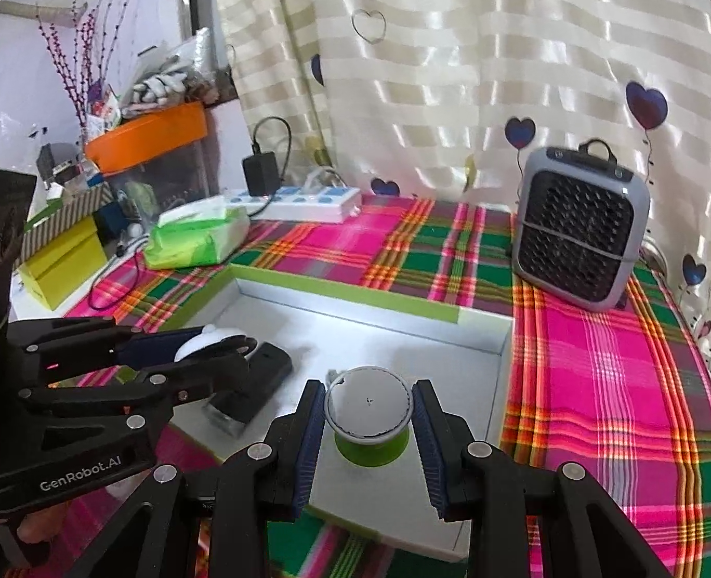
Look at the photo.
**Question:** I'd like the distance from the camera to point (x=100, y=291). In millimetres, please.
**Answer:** about 353 millimetres

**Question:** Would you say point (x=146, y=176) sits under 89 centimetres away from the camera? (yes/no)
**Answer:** yes

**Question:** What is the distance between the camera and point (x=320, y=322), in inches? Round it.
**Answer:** about 10 inches

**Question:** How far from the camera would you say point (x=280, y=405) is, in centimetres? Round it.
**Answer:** about 19 centimetres

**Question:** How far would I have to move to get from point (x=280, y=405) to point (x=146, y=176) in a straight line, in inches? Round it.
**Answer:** about 20 inches

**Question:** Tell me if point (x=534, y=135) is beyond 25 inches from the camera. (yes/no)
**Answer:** no

